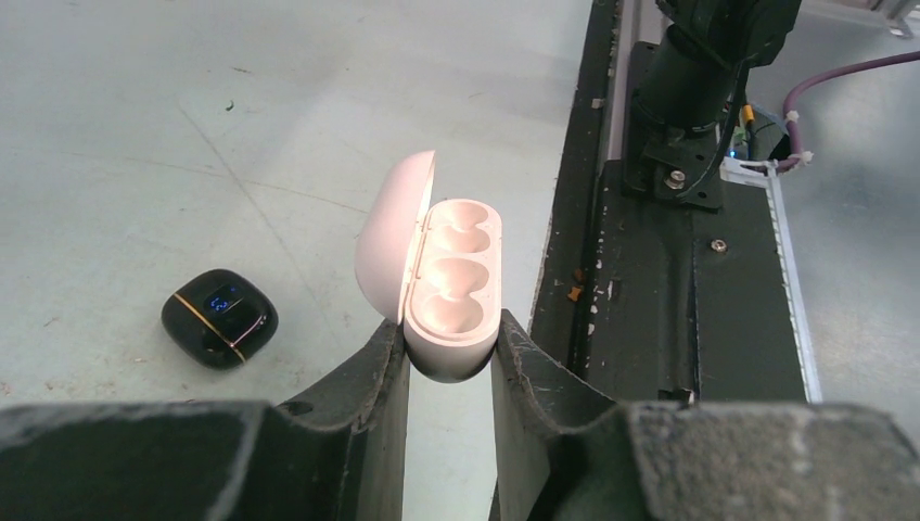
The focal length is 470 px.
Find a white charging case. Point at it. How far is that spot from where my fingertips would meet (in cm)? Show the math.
Where the fingertips would meet: pixel (455, 317), depth ≈ 14.9 cm
White charging case: pixel (430, 250), depth ≈ 12.9 cm
Forward = object depth − fingertip depth = 12.9 − 14.9 = -2.0 cm
Right of the fingertips ≈ -0.7 cm
Down from the fingertips ≈ -2.1 cm
Straight-line distance = √(forward² + right² + down²) = √((-2.0)² + (-0.7)² + (-2.1)²) = 3.0 cm
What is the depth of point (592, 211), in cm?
33.3
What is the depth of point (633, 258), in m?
0.295
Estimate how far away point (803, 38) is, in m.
0.484
